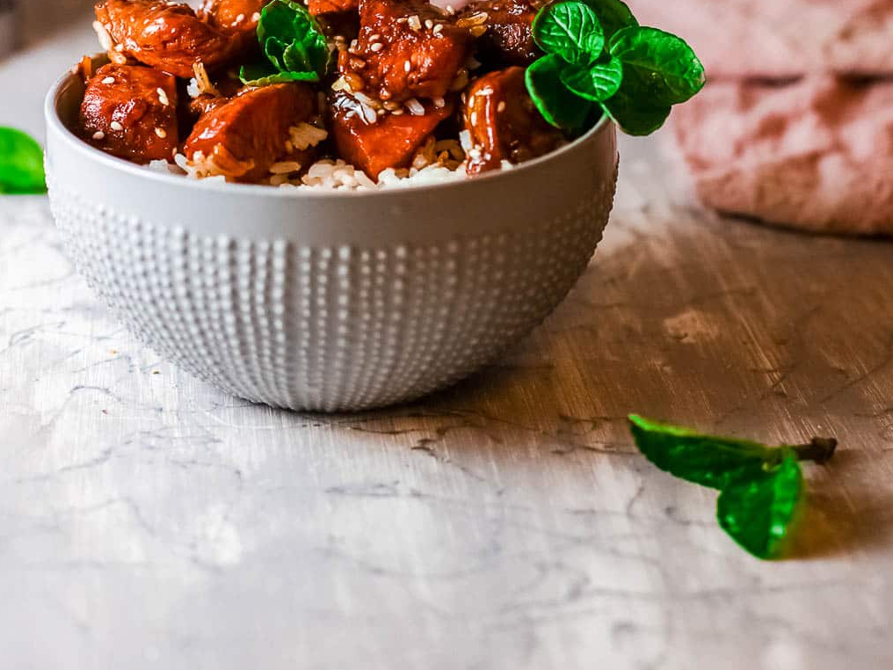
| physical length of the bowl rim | 140 mm |
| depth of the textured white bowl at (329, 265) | 585 mm |
